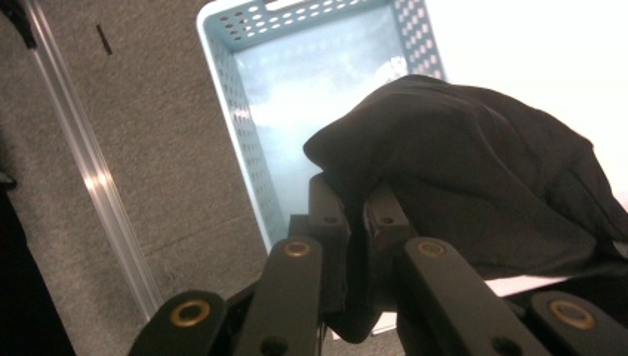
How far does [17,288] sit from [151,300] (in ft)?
1.210

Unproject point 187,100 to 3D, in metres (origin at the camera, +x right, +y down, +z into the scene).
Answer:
(-0.398, -0.245, 1.007)

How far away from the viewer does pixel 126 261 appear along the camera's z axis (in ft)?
3.340

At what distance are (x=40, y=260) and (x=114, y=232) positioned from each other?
0.261 metres

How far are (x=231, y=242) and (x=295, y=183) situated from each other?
29.13 inches

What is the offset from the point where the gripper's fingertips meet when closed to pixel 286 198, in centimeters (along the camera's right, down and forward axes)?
(-4.2, 1.6, 27.1)

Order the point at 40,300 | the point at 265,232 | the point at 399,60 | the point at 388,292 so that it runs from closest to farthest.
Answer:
the point at 388,292, the point at 265,232, the point at 399,60, the point at 40,300

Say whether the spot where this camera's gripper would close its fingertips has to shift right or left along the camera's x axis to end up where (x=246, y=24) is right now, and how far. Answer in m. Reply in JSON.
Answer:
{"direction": "left", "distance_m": 0.078}

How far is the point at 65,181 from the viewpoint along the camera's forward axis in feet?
3.277

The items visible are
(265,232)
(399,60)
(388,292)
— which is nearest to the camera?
(388,292)

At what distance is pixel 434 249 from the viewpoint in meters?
0.071

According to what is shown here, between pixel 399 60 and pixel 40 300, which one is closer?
pixel 399 60

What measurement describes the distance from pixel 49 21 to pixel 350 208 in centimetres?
129.3

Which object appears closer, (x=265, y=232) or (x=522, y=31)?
(x=265, y=232)

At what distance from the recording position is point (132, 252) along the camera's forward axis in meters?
1.015

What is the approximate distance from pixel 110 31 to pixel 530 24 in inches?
43.42

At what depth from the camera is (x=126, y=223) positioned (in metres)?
1.014

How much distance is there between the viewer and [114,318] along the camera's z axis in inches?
40.97

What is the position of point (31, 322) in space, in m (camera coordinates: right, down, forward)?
(-0.841, 0.430, 0.953)

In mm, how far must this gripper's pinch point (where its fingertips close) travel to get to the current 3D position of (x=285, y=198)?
275

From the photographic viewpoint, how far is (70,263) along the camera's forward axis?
3.348 feet

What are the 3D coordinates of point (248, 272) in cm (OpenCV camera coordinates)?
(-21.8, 31.0, 106.1)

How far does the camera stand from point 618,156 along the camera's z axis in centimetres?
38.9

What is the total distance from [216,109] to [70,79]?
45.4 centimetres

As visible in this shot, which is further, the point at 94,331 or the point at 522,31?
the point at 94,331

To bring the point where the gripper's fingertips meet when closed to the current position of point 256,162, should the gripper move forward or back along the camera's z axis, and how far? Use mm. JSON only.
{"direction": "forward", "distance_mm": 229}

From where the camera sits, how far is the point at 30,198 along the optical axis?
100.2 cm
